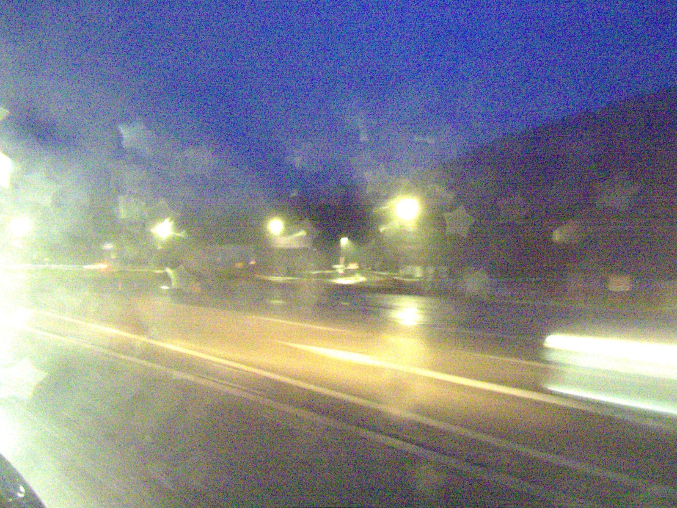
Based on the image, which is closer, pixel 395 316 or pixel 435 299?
pixel 395 316

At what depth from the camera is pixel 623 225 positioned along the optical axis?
234ft

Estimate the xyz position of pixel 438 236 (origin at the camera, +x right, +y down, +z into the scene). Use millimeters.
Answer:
(10118, -1775, 42886)

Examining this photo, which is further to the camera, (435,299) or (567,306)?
(435,299)

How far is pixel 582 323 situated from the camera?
8.35m

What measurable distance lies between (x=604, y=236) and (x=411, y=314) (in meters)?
75.5

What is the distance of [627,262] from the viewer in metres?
71.0

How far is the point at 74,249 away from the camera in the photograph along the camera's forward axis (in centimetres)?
4314

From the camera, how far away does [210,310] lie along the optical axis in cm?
1193

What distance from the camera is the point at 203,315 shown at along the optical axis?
1080cm

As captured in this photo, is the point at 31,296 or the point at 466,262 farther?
the point at 466,262

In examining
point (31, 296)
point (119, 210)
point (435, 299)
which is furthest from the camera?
point (119, 210)

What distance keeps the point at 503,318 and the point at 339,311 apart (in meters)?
3.93

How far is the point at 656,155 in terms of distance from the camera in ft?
140

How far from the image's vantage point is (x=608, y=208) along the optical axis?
2959 inches

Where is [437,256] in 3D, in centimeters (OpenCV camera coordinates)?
(1041, 21, 4464)

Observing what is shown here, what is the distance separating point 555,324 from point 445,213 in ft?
124

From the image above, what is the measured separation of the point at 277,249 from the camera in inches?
843

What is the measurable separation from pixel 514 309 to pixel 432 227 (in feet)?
101

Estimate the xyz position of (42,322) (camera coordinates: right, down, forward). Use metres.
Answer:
(-7.17, 1.61, 10.11)

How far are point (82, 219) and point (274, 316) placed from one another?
152 ft

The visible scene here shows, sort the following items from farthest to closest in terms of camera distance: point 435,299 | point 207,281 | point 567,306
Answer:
point 207,281 > point 435,299 > point 567,306

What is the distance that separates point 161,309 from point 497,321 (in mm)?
9216
